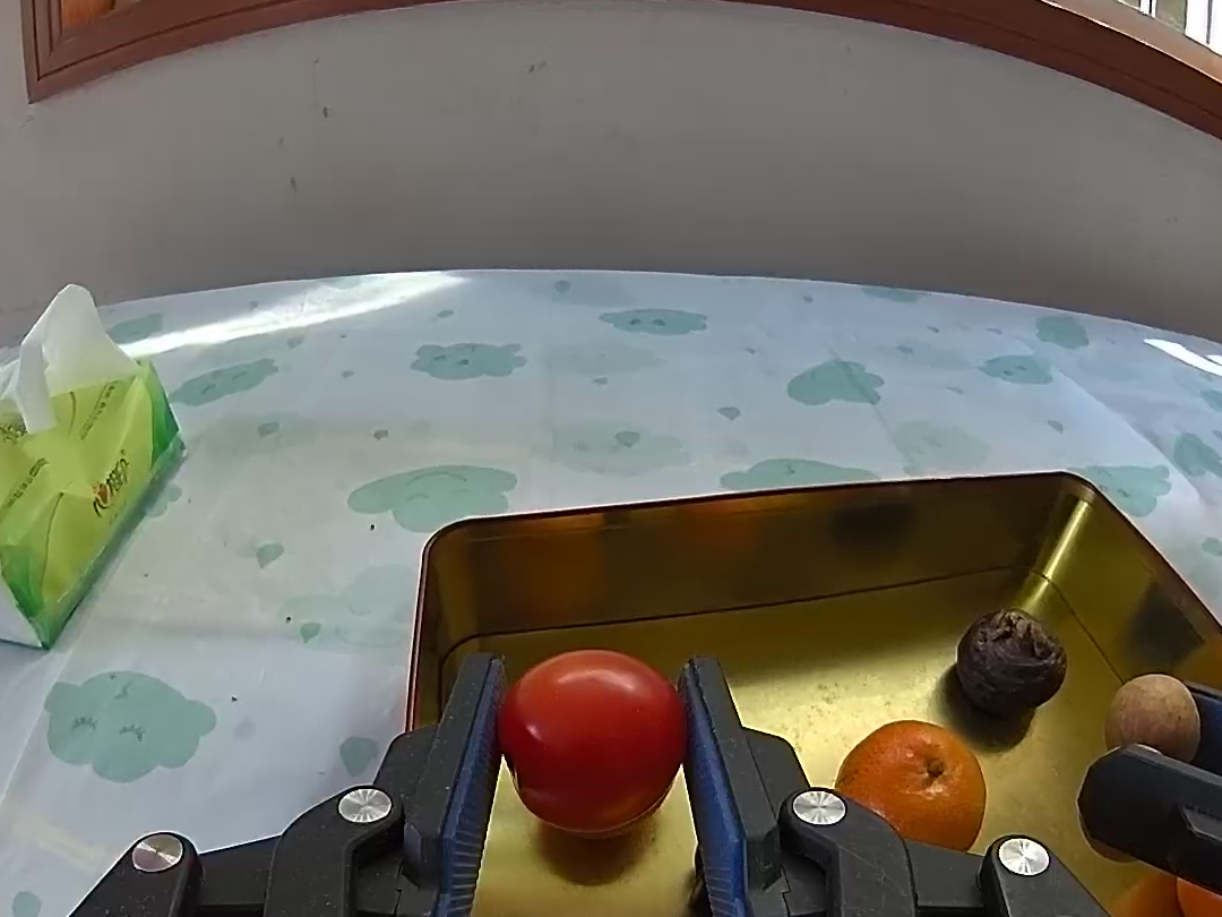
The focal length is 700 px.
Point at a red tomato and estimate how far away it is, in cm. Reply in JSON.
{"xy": [587, 725], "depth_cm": 10.0}
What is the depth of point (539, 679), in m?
0.106
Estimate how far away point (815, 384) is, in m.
0.365
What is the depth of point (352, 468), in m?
0.296
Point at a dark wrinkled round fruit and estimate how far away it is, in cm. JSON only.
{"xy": [1009, 658], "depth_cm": 18.2}
